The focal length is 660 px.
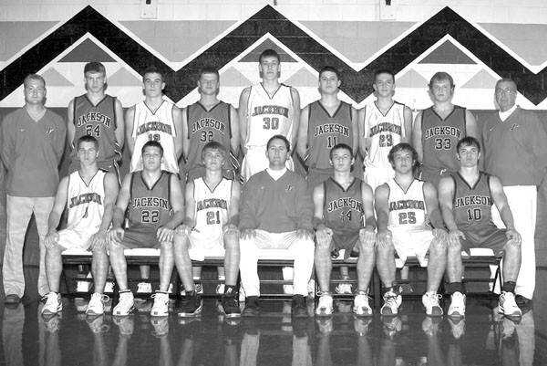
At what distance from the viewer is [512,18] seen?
6.34 meters

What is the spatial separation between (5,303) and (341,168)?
245cm

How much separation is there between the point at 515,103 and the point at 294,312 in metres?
3.44

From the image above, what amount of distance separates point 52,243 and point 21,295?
703 millimetres

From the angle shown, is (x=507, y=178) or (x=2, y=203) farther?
(x=2, y=203)

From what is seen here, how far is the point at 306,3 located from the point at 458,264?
10.5 ft

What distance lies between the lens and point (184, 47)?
6309 millimetres

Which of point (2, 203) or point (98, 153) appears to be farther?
point (2, 203)

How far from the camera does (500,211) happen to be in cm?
444

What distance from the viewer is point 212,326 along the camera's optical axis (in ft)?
12.3

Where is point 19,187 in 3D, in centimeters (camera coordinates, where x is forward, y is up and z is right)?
(476, -3, -182)

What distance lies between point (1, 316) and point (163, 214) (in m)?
1.19

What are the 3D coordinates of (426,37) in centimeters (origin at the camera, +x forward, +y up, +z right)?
(631, 138, 146)

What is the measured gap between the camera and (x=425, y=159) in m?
4.99

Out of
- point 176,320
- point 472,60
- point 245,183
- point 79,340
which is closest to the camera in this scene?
point 79,340

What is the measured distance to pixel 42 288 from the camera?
468cm

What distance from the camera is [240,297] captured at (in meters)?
4.66

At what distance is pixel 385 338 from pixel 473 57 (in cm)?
373

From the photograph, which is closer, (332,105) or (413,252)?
(413,252)

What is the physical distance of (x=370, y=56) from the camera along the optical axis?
630 centimetres

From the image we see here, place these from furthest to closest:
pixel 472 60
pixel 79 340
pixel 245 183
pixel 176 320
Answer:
pixel 472 60
pixel 245 183
pixel 176 320
pixel 79 340

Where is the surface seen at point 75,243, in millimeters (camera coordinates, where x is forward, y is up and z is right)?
(4379, -398, -1310)

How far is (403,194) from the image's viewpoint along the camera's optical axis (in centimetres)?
455
